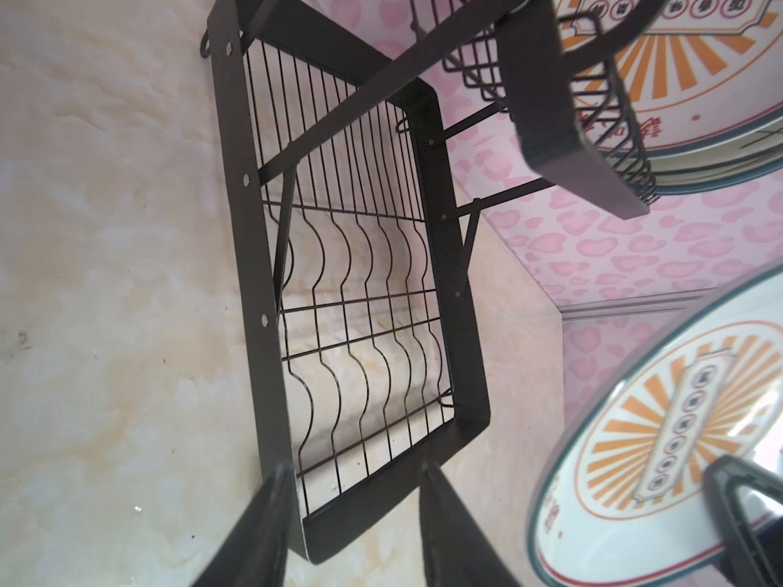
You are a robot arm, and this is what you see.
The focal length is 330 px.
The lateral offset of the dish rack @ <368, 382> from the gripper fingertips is 1.3 cm to the right.
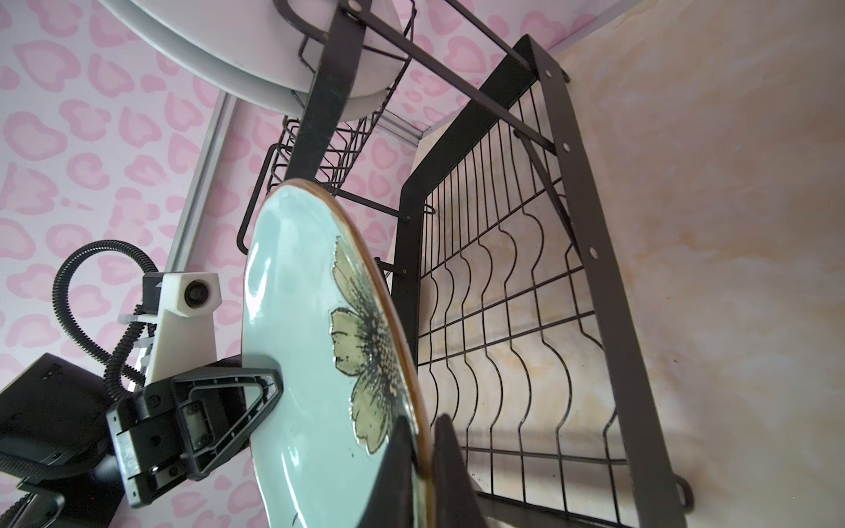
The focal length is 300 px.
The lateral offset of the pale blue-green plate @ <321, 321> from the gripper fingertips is 5.6 cm to the left.
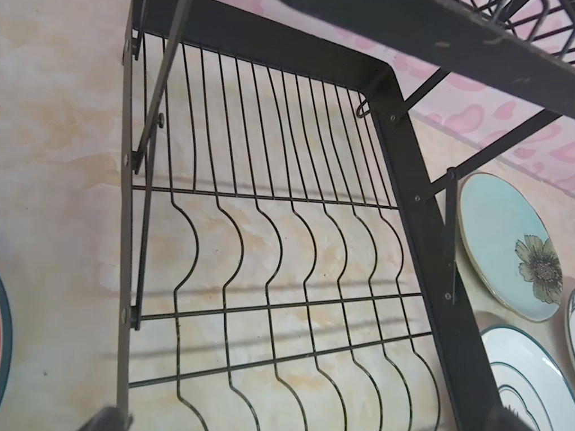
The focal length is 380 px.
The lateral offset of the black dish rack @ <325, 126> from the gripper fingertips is 2.5 cm to the right.
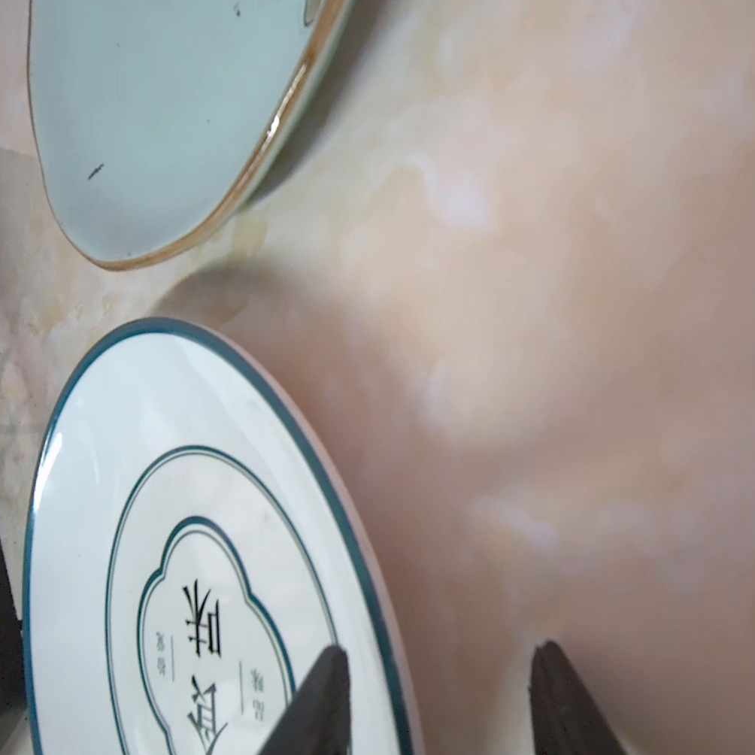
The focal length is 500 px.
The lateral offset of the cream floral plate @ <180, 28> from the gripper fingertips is 8.7 cm to the left.
